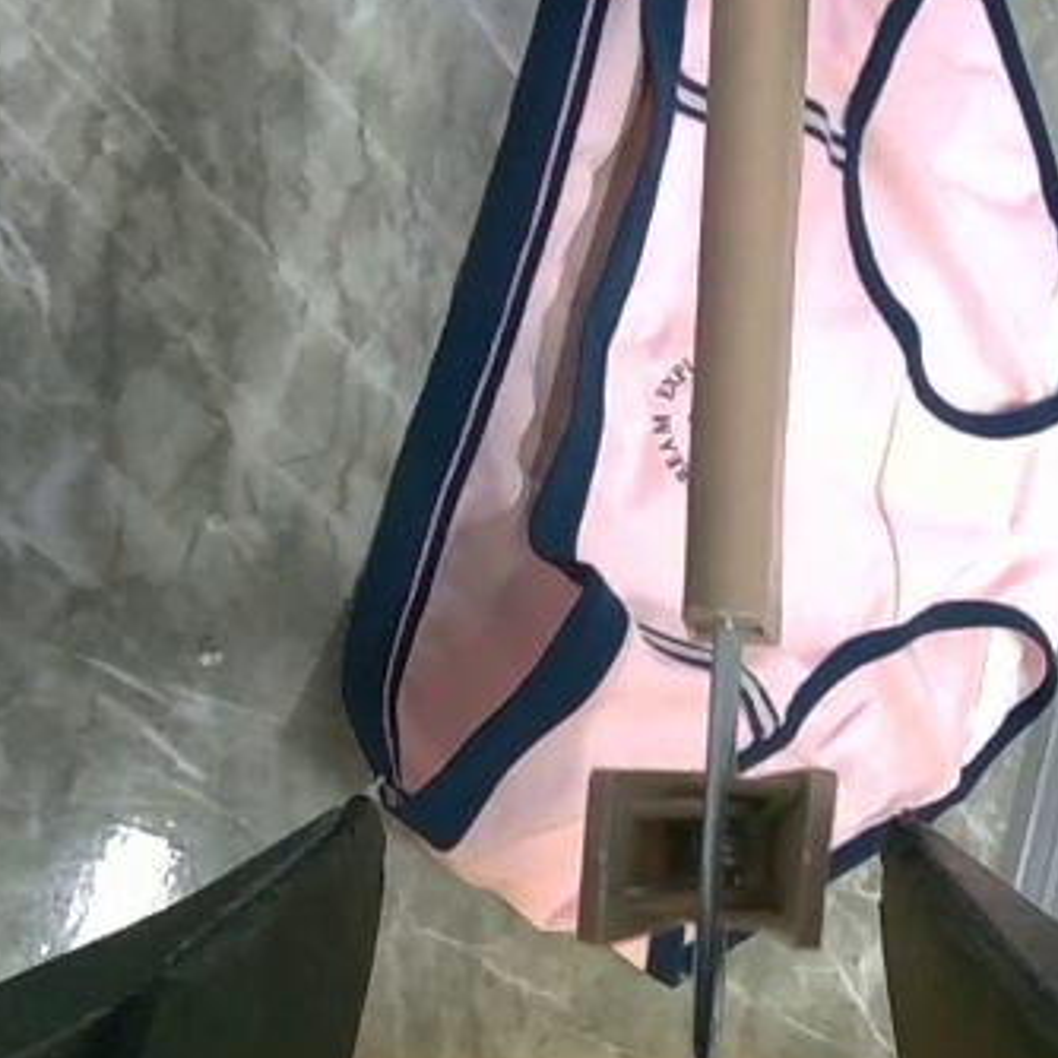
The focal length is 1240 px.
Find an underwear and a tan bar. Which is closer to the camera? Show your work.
Underwear: at (590, 673), depth ~ 24.2 cm
Tan bar: at (764, 87), depth ~ 14.2 cm
Compare the depths: 14.2 < 24.2
Closer: tan bar
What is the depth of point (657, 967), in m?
0.286
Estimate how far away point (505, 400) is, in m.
0.264
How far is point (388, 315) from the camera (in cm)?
25.2
